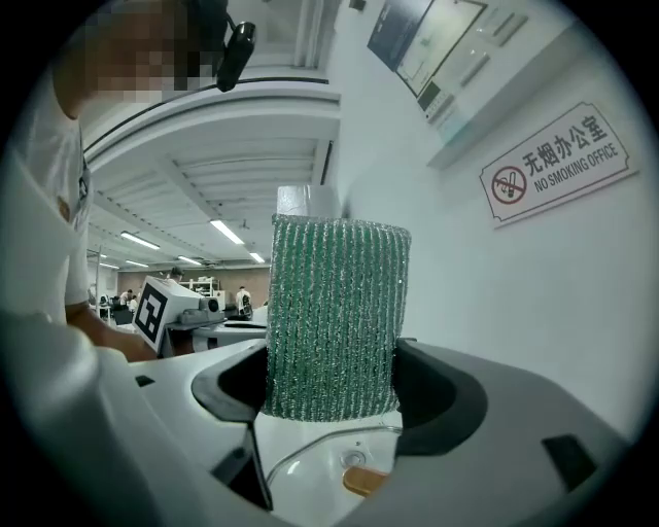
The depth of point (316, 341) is 93 mm.
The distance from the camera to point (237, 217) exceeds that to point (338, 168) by 1505 mm.
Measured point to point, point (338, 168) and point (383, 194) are 830 mm apart.
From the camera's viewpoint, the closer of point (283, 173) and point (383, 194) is point (383, 194).
